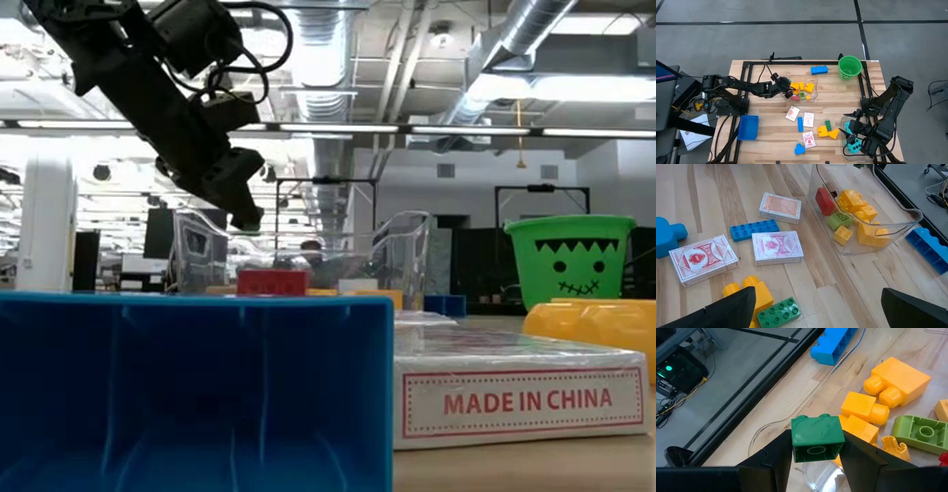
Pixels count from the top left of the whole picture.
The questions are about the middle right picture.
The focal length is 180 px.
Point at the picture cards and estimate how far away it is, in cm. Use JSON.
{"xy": [776, 248], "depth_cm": 34.4}
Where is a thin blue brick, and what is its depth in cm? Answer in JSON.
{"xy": [758, 229], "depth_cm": 36.9}
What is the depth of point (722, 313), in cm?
7.1
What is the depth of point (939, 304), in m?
0.38
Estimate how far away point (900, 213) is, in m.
0.55
